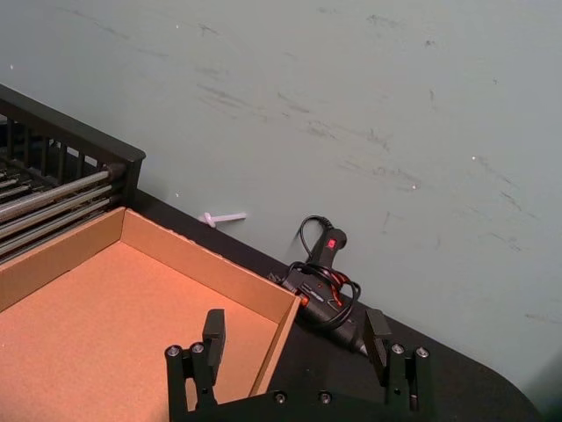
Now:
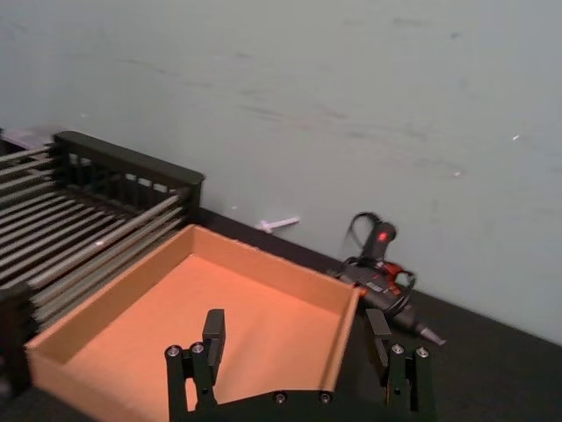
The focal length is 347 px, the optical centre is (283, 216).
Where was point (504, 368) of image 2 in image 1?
[435, 388]
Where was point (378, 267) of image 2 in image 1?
[324, 275]
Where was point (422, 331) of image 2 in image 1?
[362, 347]
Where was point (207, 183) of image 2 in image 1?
[150, 164]
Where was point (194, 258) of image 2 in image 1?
[120, 246]
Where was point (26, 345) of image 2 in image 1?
out of view
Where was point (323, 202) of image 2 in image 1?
[274, 201]
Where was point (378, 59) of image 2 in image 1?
[349, 57]
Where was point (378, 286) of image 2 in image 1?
[321, 295]
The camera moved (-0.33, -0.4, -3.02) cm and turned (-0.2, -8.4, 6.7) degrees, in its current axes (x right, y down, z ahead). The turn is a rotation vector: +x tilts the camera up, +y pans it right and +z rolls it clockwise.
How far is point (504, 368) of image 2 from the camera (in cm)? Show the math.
In image 1: (435, 388)
Lens distortion: small
Without the rotation = (435, 388) rotated by (0.2, 8.4, -6.7) degrees = (521, 377)
Parallax in x = 521 − 504 = 17 px
Pixels from centre = 521 − 283 = 238 px
Depth = (focal length × move right − pixels from centre × move ahead) ÷ parallax = (347 × (-0.33) − 238 × (-3.02)) ÷ 17 = (-114.51 − (-718.76)) ÷ 17 = 604.25 ÷ 17 = 35.5 cm
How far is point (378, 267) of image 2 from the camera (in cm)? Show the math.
In image 1: (324, 275)
Lens distortion: small
Without the rotation = (324, 275) rotated by (0.2, 8.4, -6.7) degrees = (384, 267)
Parallax in x = 384 − 378 = 6 px, too small to triangulate
Depth ≈ 37.7 cm
